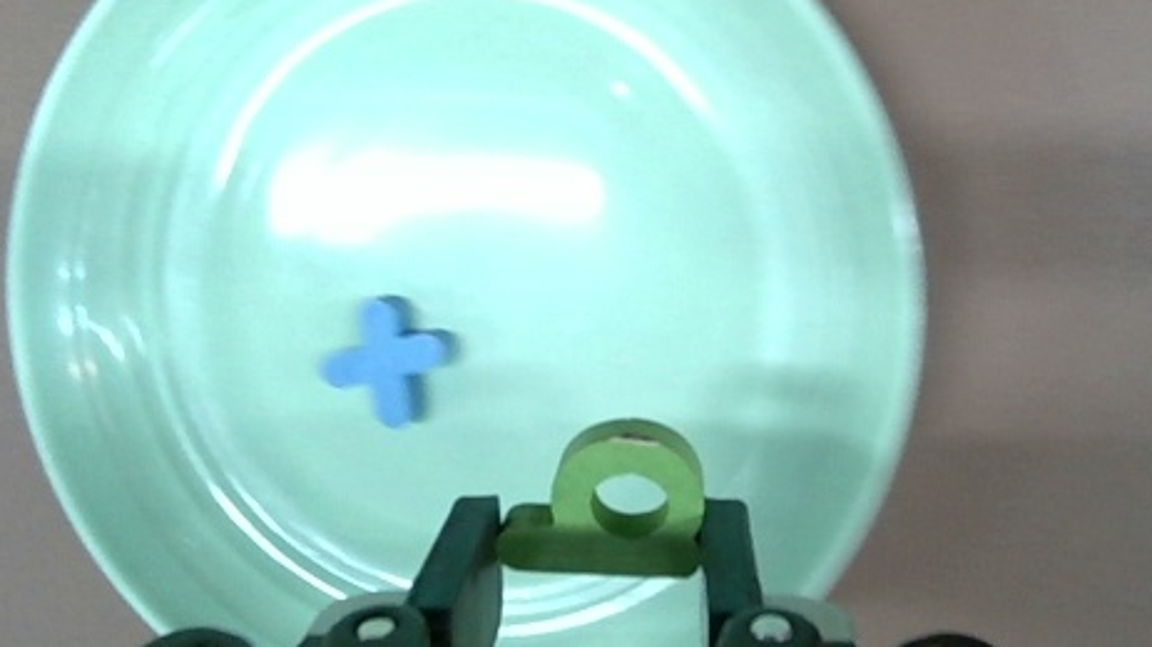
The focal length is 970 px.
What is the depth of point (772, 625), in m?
0.117
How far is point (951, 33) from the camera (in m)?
0.212
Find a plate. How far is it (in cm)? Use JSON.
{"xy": [469, 70], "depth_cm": 22.1}
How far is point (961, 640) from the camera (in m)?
0.111
